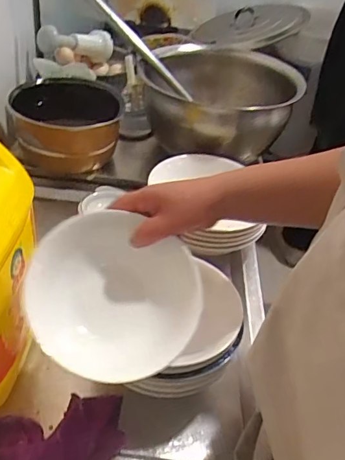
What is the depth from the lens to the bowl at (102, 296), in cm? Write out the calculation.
Edge pixels: (23, 296), (203, 296)
Physical size across the line of sight ≈ 18.5 cm
Size in pixels = 203 − 23 = 180 px
Focal length ≈ 460 px
Distance from the camera = focal length × physical size / size in pixels = 460 × 18.5 / 180 = 47.3 cm
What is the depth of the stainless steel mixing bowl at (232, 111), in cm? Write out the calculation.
Edge pixels: (136, 69), (306, 90)
Physical size across the line of sight ≈ 32.3 cm
Size in pixels = √((306 − 136)² + (90 − 69)²) = 171 px
Distance from the camera = focal length × physical size / size in pixels = 460 × 32.3 / 171 = 86.9 cm
